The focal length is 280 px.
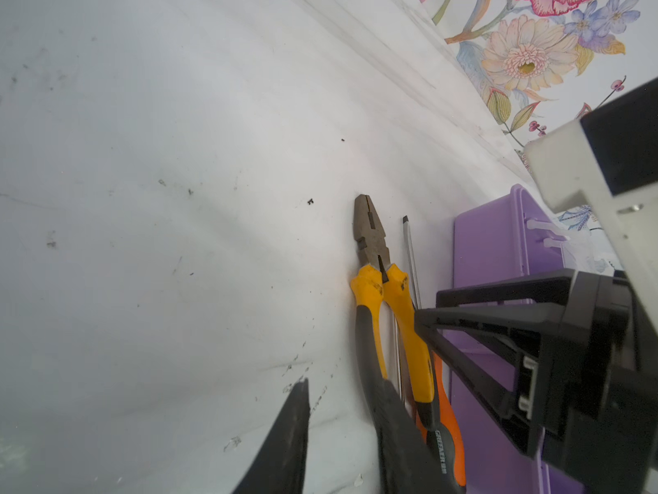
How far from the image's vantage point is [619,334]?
0.103 meters

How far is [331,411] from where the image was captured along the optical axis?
174 mm

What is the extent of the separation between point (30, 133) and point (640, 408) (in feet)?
0.798

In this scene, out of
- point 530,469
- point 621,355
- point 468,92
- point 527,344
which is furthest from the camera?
point 468,92

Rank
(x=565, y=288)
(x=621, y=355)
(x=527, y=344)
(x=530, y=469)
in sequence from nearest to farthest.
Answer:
(x=621, y=355) < (x=527, y=344) < (x=565, y=288) < (x=530, y=469)

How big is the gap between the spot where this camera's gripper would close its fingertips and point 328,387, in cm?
8.8

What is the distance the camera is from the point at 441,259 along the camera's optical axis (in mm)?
281

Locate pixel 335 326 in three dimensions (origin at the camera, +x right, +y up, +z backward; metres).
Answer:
(0.005, -0.050, -0.189)

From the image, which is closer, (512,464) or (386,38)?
(512,464)

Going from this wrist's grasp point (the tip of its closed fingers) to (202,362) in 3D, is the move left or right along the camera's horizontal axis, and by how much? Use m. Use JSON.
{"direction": "left", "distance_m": 0.066}

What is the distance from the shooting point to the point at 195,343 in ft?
0.462

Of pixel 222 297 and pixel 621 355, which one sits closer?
pixel 621 355

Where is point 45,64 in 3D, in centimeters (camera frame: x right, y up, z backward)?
(-12.8, 7.7, -13.1)

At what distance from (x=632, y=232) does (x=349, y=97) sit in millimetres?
220

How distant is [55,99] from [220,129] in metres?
0.071

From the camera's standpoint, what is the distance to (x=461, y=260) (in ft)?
0.924

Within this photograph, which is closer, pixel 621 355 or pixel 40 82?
pixel 621 355

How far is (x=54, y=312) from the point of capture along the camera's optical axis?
0.381 ft

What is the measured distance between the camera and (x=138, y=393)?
0.410 ft

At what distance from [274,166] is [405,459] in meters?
0.168

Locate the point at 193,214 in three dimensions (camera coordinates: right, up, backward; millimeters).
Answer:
(-73, 16, -153)

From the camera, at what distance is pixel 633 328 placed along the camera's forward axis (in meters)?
0.104

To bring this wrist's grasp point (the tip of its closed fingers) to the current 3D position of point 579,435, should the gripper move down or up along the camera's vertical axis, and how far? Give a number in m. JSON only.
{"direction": "down", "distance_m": 0.018}

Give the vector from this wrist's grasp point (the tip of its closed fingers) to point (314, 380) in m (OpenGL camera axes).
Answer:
(-0.013, -0.028, -0.077)

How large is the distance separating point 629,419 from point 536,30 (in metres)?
0.534

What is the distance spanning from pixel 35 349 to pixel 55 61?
11.9cm

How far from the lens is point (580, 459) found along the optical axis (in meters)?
0.101
